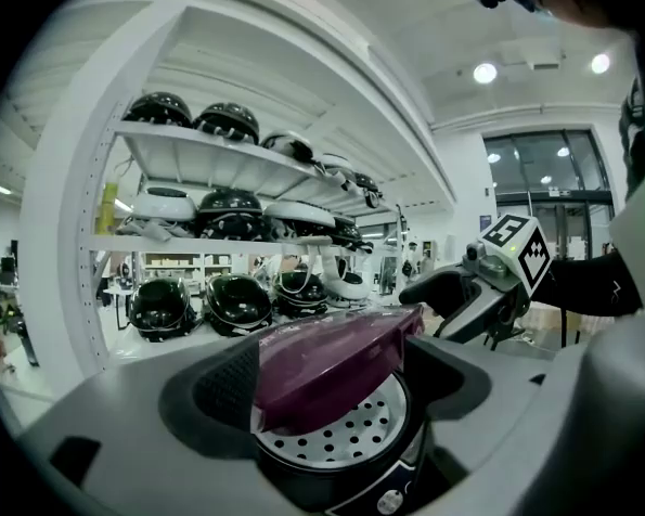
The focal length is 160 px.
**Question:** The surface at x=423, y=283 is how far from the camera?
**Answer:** 0.2 m.

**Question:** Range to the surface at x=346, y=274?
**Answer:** 1.2 m.

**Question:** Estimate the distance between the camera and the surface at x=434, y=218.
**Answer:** 3.8 m.

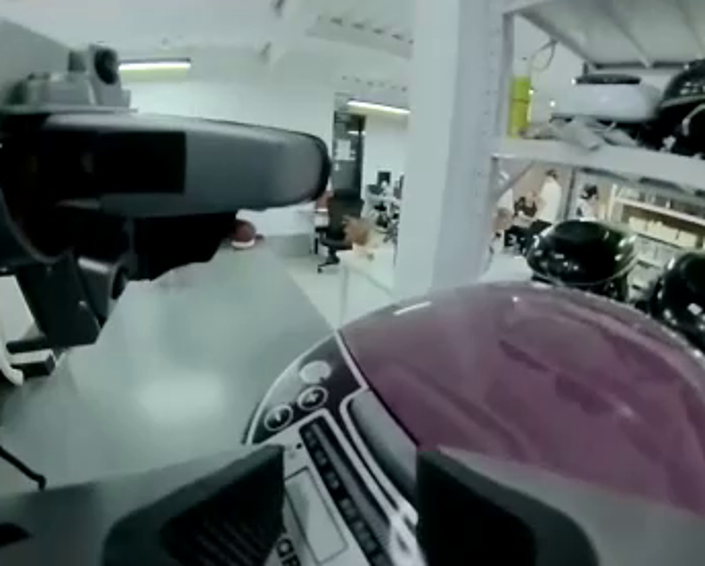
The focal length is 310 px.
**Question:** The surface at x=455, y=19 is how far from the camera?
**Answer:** 0.7 m.

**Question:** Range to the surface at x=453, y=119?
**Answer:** 0.8 m.

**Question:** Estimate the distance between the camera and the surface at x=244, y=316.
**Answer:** 2.5 m.

